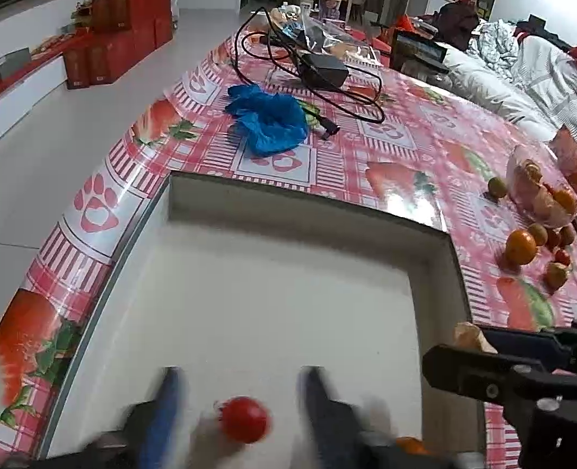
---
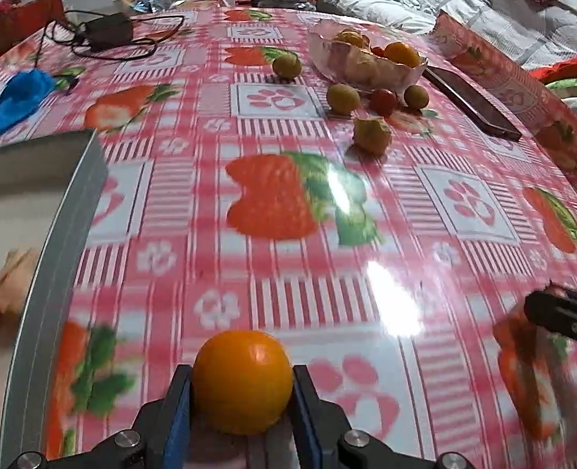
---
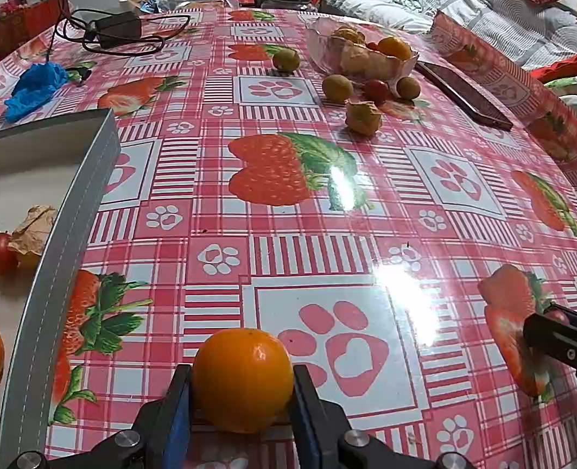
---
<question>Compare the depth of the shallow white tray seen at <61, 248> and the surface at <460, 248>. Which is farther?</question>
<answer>The surface at <460, 248></answer>
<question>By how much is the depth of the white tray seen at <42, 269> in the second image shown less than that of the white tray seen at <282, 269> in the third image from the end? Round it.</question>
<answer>11 cm</answer>
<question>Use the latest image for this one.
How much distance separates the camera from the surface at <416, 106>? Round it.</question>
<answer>About 31 cm</answer>
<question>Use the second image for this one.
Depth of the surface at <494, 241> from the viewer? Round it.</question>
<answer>About 19 cm</answer>
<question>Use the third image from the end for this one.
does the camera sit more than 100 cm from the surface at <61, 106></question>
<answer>Yes</answer>
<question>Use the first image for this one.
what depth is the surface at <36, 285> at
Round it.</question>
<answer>About 15 cm</answer>
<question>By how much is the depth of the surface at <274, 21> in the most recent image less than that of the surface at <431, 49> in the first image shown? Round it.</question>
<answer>40 cm</answer>
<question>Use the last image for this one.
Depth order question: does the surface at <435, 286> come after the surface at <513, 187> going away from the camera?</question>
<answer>No</answer>
